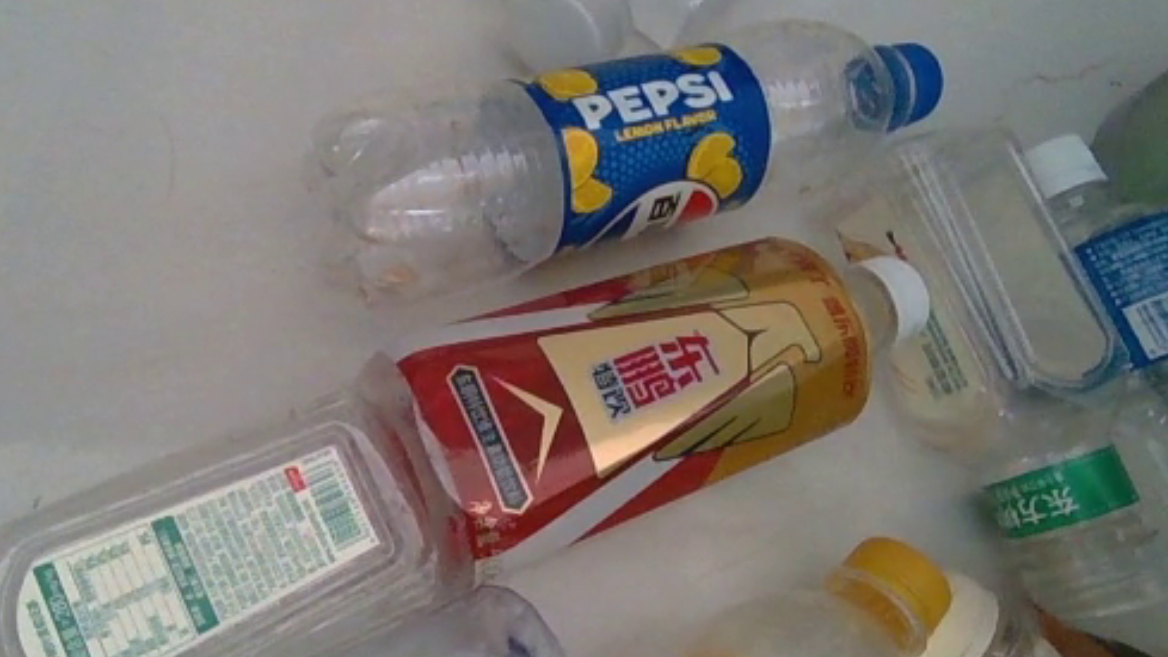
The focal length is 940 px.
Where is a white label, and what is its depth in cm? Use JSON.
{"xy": [108, 605], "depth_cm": 20.0}
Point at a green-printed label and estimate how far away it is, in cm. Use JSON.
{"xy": [1090, 486], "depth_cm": 29.1}
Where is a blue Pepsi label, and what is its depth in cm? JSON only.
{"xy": [660, 132], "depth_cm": 28.0}
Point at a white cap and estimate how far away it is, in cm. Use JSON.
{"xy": [963, 639], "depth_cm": 28.4}
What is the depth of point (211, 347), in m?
0.286
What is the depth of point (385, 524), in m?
0.220
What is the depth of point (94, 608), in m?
0.199
